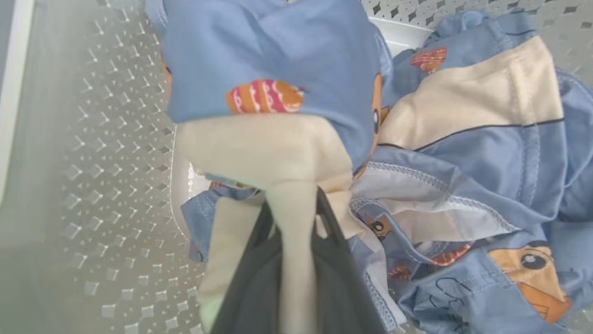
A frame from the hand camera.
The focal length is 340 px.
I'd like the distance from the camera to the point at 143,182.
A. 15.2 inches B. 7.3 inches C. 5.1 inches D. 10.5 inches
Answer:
B.
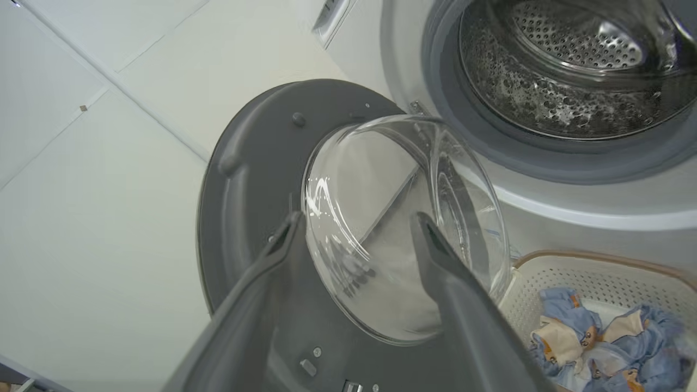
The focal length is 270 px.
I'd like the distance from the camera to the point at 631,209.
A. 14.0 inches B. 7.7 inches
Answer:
A.
